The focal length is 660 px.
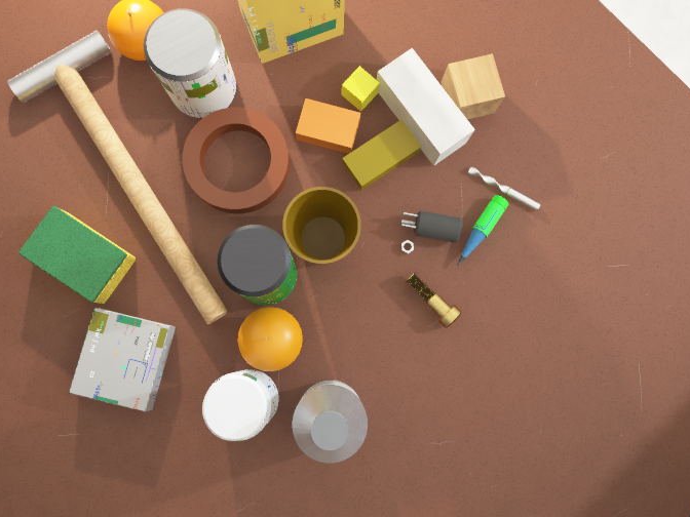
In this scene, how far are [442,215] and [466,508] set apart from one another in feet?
1.008

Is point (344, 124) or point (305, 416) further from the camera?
point (344, 124)

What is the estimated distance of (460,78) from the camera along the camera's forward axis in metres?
0.699

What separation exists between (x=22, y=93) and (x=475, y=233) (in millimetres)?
510

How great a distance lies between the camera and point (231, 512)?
2.238ft

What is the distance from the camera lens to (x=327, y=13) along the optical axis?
2.279 ft

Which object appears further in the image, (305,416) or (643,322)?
(643,322)

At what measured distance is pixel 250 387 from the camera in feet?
1.936

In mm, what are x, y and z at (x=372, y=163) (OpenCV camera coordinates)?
(29, -103, 715)

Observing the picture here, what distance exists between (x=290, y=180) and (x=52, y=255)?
256 millimetres

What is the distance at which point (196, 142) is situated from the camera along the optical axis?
71.0 centimetres

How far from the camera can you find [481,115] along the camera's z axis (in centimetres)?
74.2

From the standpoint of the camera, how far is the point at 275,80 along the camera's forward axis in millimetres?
746

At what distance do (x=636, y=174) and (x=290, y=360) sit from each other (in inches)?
17.20

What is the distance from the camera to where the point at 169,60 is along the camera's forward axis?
2.073 ft

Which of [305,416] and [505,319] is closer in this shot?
[305,416]

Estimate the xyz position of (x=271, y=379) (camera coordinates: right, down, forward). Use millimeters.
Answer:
(-78, 128, 701)
